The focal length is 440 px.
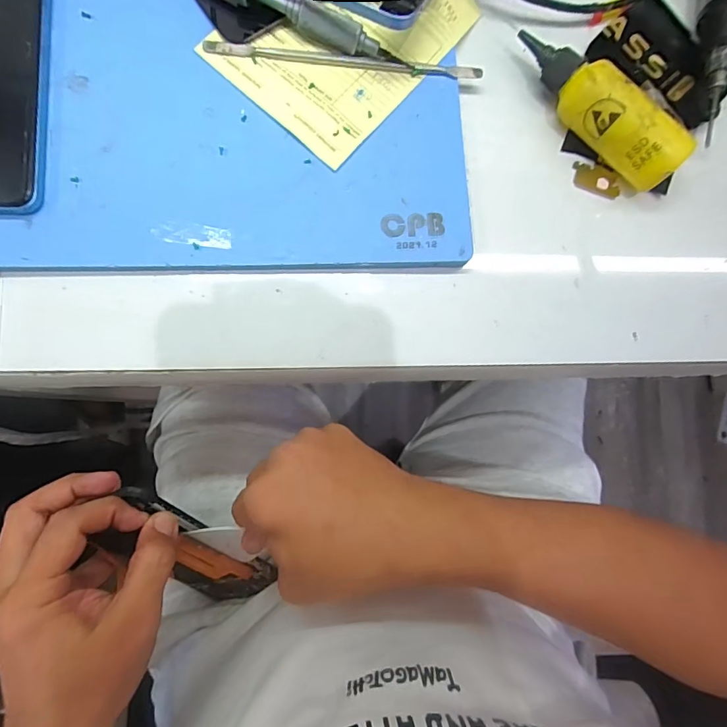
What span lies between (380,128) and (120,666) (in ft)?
1.086

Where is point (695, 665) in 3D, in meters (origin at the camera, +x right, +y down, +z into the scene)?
(0.176, 0.160, 0.232)

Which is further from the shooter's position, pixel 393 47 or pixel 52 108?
pixel 393 47

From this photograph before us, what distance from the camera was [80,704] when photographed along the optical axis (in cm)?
22.4

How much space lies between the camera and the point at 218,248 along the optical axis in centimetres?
24.0

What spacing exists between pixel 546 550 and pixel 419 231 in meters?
0.189

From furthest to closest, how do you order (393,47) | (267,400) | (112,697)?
(267,400), (393,47), (112,697)

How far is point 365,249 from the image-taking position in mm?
249

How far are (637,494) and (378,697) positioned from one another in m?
1.101

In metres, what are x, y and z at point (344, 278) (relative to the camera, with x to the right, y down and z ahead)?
(-0.011, -0.050, 0.256)

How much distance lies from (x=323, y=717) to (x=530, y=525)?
0.492ft

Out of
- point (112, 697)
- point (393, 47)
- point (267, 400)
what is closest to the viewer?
point (112, 697)

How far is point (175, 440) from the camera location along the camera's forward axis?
0.409 m

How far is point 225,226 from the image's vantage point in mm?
242

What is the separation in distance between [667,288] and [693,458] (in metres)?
1.118

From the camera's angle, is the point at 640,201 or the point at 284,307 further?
the point at 640,201

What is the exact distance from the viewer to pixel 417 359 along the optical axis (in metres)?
0.258

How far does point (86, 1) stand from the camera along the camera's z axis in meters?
0.246

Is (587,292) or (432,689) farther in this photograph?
(587,292)

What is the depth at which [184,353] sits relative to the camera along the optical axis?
0.780 feet

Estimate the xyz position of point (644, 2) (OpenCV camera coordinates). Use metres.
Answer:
(0.196, -0.252, 0.306)

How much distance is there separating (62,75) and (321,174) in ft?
0.486

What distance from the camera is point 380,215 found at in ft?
0.828
